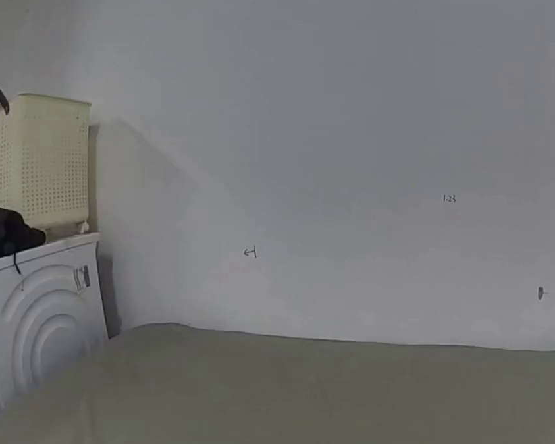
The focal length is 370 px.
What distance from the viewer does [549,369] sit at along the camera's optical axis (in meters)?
0.775

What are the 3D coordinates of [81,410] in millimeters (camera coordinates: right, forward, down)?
(-487, 744, 386)

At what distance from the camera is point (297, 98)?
122.3 centimetres

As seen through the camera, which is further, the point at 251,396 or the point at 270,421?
the point at 251,396

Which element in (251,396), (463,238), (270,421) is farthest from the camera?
(463,238)

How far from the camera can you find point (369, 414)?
26.81 inches

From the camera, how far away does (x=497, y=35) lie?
1.007 m

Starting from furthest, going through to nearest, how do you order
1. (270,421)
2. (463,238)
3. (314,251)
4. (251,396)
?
(314,251) > (463,238) > (251,396) > (270,421)

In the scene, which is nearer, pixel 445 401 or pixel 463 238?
pixel 445 401

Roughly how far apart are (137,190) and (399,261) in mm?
1013

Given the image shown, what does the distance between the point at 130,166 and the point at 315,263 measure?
0.828m

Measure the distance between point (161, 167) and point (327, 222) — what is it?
0.661 meters

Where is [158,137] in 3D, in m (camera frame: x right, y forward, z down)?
(-0.454, 1.395, -0.327)

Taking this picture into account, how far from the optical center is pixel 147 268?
1.438 meters

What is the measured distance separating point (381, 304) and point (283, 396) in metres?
0.510

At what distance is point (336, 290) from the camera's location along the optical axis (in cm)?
120.1

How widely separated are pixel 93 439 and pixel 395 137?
3.681ft

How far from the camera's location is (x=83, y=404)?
0.773 m

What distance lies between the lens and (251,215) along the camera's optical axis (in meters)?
1.286

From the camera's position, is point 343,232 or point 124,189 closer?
point 343,232

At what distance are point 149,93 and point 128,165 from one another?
11.03 inches

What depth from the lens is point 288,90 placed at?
1.230 m

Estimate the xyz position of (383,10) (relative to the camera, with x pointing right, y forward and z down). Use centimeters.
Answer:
(28.9, 112.3, -72.3)
